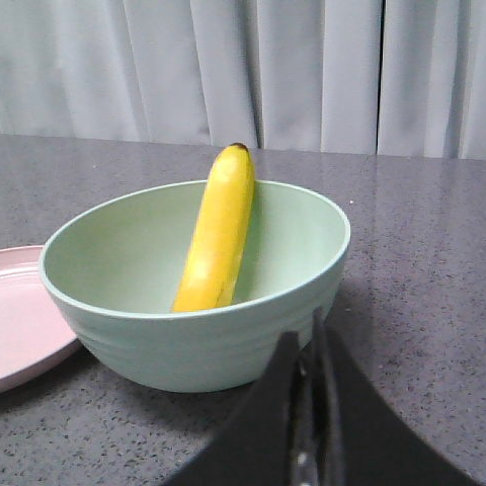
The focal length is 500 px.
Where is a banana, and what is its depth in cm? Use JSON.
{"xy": [215, 255], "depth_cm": 36.2}
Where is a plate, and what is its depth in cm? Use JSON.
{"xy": [27, 338], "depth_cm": 38.9}
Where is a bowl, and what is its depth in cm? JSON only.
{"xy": [111, 265], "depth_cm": 38.7}
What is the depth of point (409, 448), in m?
0.069
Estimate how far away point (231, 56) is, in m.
0.795
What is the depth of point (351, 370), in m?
0.092
